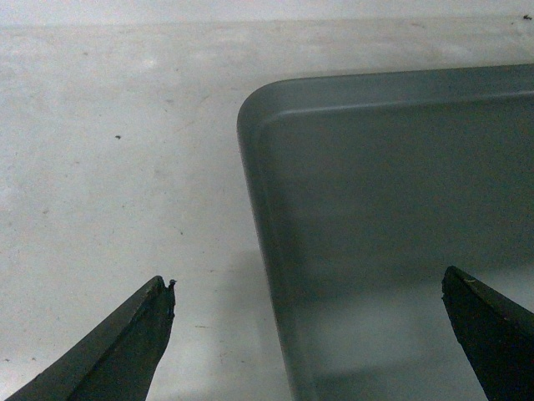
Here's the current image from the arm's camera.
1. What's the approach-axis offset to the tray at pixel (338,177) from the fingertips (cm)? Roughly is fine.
Approx. 7cm
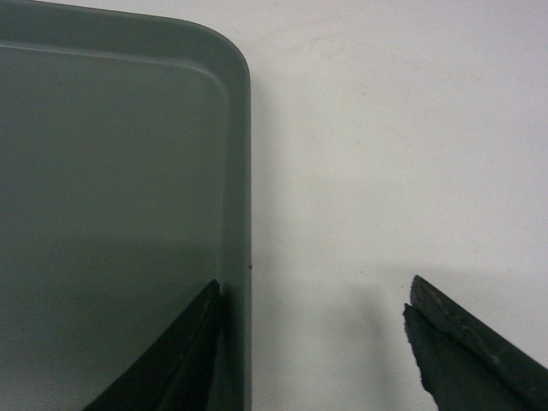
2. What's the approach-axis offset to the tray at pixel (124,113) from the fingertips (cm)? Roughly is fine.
Approx. 6cm
